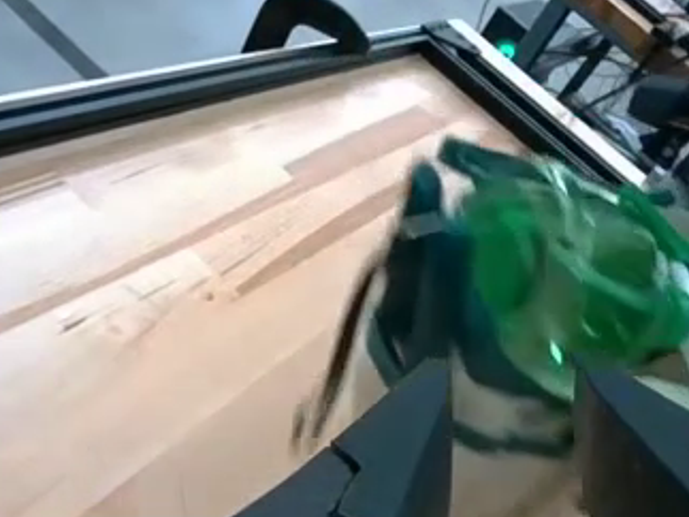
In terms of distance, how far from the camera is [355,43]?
2.141 feet

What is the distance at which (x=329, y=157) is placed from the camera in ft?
1.817

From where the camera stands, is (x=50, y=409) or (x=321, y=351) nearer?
(x=50, y=409)

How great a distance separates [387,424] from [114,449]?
26.6 cm

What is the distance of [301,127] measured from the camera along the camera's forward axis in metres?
0.566

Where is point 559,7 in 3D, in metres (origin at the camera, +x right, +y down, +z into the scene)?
(0.539, -0.628, 1.686)

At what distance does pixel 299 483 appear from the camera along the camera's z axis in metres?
0.066

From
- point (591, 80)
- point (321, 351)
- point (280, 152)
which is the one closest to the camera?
point (321, 351)

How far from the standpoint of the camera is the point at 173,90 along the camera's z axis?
49.8cm

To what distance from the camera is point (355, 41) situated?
650mm

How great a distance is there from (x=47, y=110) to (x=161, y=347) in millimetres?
164

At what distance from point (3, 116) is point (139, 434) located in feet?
0.655

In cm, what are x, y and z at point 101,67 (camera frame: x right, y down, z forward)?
(-59.0, -47.0, 182.7)

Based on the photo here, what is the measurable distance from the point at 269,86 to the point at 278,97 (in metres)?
0.012

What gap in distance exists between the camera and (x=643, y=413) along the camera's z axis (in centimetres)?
7.8

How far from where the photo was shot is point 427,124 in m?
0.671

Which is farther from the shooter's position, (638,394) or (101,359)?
(101,359)

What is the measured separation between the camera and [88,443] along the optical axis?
313mm

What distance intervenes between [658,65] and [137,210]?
144.7cm

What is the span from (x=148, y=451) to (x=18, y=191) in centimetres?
16.5

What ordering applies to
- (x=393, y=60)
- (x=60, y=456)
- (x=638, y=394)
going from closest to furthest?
(x=638, y=394) < (x=60, y=456) < (x=393, y=60)

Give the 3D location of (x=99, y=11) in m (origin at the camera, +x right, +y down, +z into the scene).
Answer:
(-0.645, -0.658, 1.984)

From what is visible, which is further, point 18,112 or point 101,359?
point 18,112
